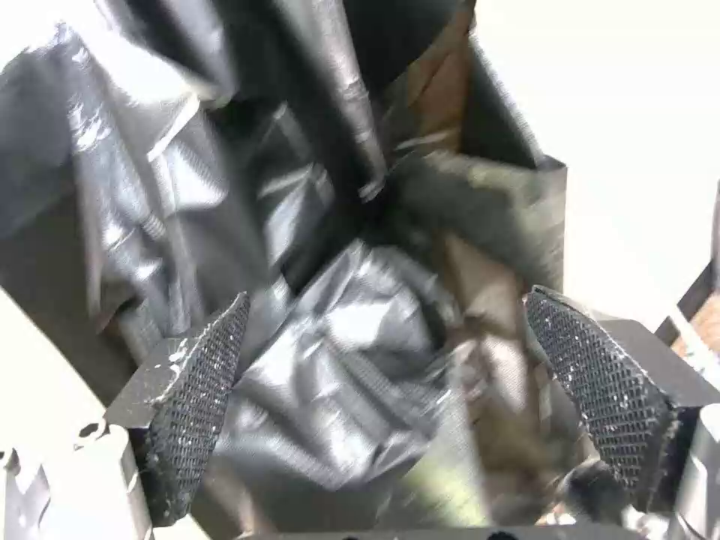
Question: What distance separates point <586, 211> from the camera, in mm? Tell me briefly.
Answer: 498 mm.

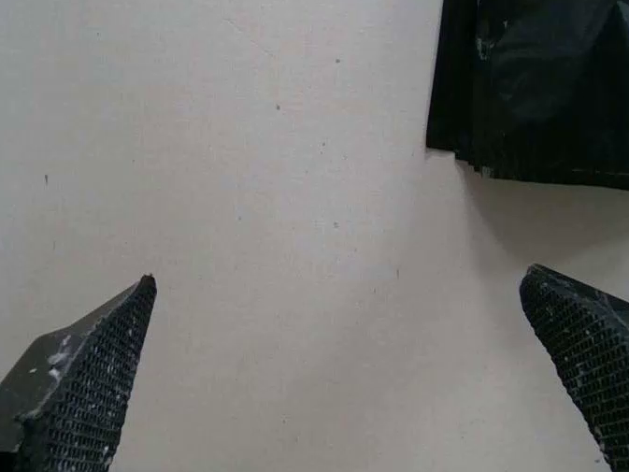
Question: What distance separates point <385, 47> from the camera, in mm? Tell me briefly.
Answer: 480 mm.

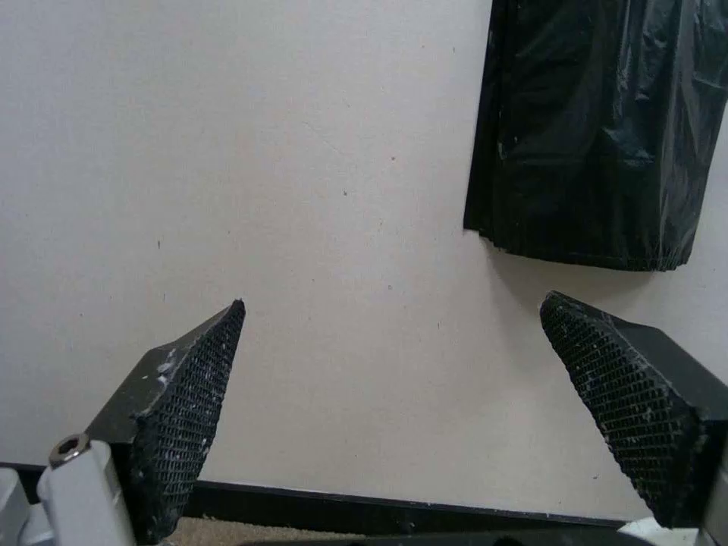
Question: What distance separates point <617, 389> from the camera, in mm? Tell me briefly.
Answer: 98 mm.

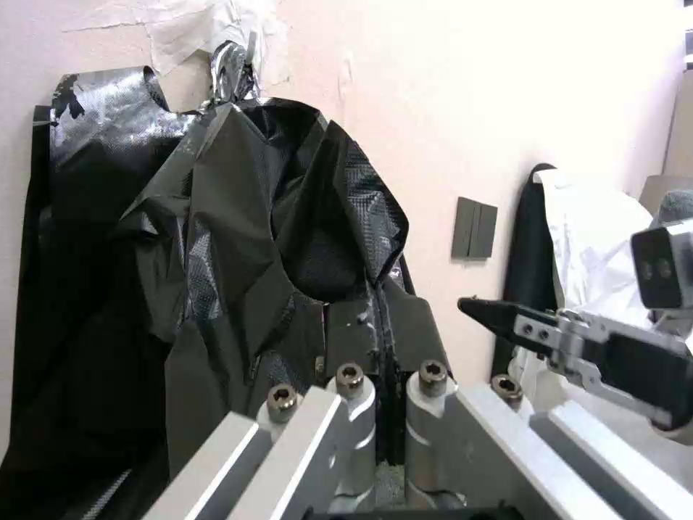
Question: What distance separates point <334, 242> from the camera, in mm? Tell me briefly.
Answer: 160 mm.

